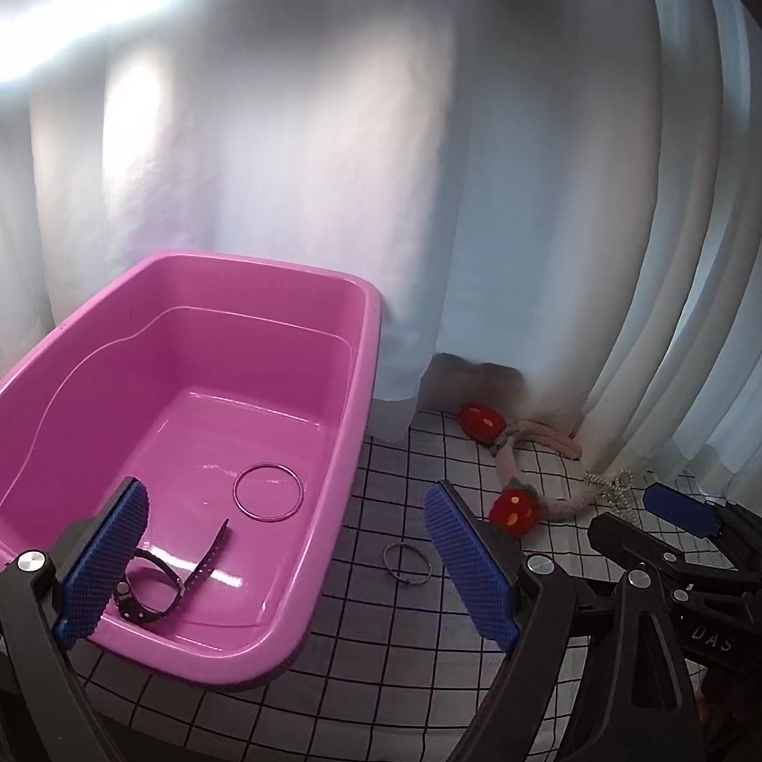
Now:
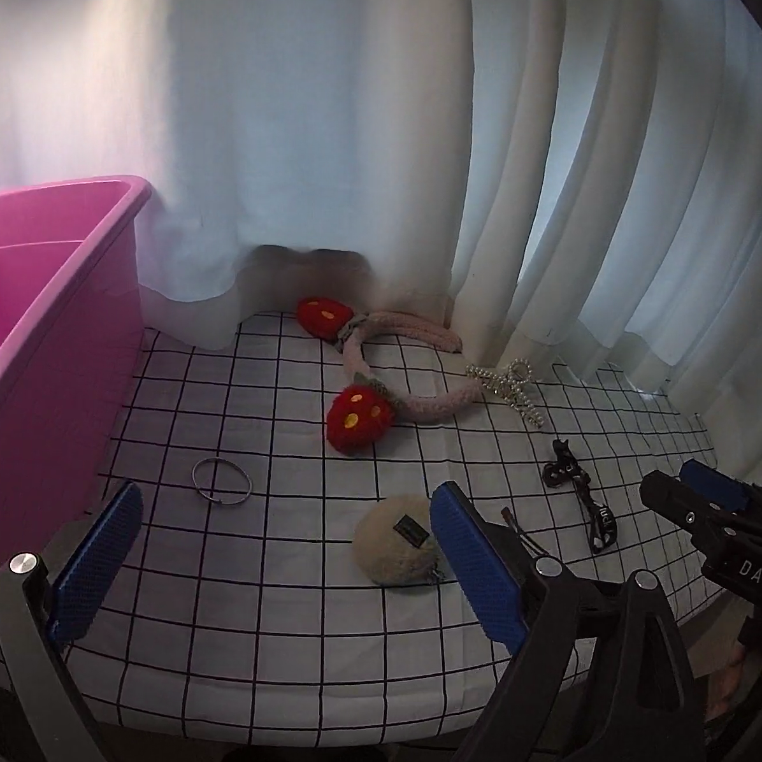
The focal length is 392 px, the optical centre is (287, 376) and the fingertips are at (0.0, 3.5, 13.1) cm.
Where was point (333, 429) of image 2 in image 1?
[498, 525]
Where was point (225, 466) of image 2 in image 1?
[409, 551]
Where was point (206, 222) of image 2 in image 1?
[423, 337]
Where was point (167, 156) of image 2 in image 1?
[408, 276]
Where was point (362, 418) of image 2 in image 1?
[520, 517]
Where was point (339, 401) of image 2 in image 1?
[500, 501]
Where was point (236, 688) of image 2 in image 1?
[410, 733]
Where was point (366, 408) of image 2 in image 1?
[522, 508]
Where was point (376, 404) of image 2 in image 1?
[529, 506]
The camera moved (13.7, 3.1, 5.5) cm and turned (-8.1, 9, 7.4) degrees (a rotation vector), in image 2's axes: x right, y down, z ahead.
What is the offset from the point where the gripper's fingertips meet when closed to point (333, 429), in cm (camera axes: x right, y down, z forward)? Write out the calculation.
Match in image 1: (498, 525)
Lens distortion: too large to triangulate
Depth ≈ 33.7 cm
Right of the camera = (x − centre x) × depth ÷ focal length = (333 − 287) × 33.7 ÷ 392 = 4.0 cm
Down from the camera = (y − centre y) × depth ÷ focal length = (429 − 376) × 33.7 ÷ 392 = 4.6 cm
From the fingertips = (right, down, depth) − fingertips = (4.0, 4.6, 33.7) − (0.0, 3.5, 13.1) = (4.0, 1.1, 20.6) cm
Between the fingers? no
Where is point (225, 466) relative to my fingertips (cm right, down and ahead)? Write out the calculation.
Match in image 1: (409, 551)
Lens distortion: too large to triangulate
Depth ≈ 33.6 cm
Right of the camera ≈ -5.5 cm
Down from the camera ≈ 8.0 cm
From the fingertips = (right, down, depth) − fingertips = (-5.5, 8.0, 33.6) − (0.0, 3.5, 13.1) = (-5.5, 4.5, 20.5) cm
Between the fingers? no
